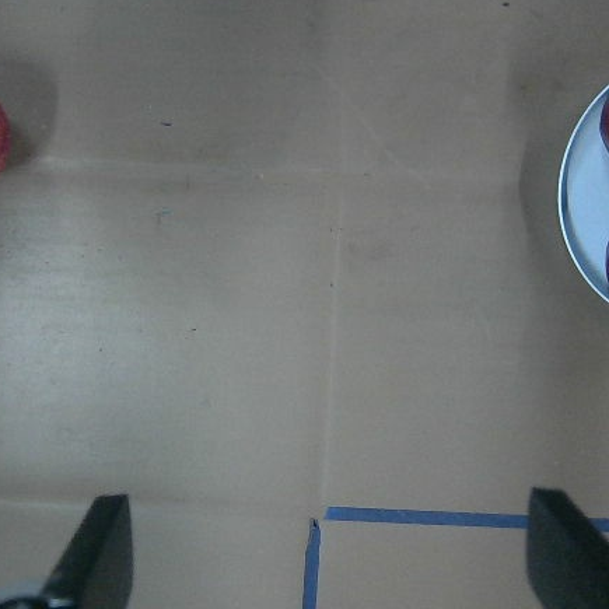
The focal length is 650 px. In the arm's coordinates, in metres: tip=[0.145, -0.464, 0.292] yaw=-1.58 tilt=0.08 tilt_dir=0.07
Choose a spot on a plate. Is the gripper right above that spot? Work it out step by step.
Plate: at (597, 189)
Where the gripper would land: (301, 345)
Gap right in the image ≈ 0.199 m
Gap up in the image ≈ 0.103 m
Image right, in the arm's axes = (cos(yaw), sin(yaw)) = (cos(-1.58), sin(-1.58)) = (-0.009, -1.000)
Image up, in the arm's axes = (-sin(yaw), cos(yaw)) = (1.000, -0.009)
Move = gap right · image right + gap up · image up = 0.199 · (-0.009, -1.000) + 0.103 · (1.000, -0.009) = (0.101, -0.200) m
New position = tip + move = (0.145, -0.464) + (0.101, -0.200) = (0.246, -0.664) m
Length of the move = √(0.101² + (-0.200)²) = 0.224 m
Lined up (within 0.02 m)? 0.224 ≥ 0.02, so no
